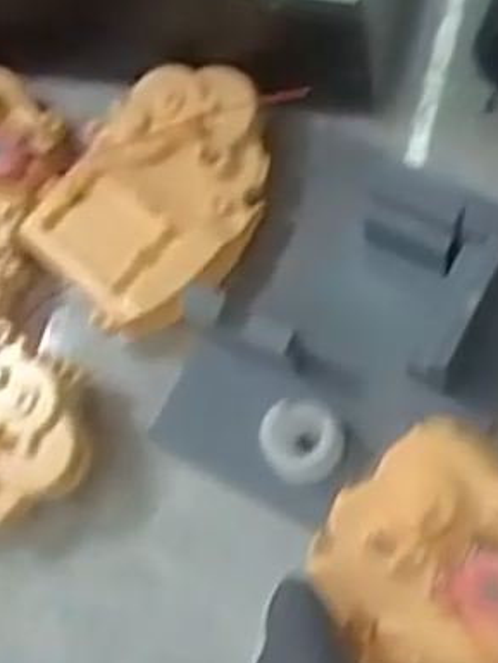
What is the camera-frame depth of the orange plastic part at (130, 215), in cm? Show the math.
Edge pixels: (255, 87), (84, 296)
Real size across the line of sight: about 9.9 cm
Size in pixels = sqrt((255 - 84)^2 + (296 - 87)^2) = 270 px
Focal length: about 1020 px
Distance from the camera = focal length * real size / size in pixels = 1020 * 9.9 / 270 = 37.4 cm
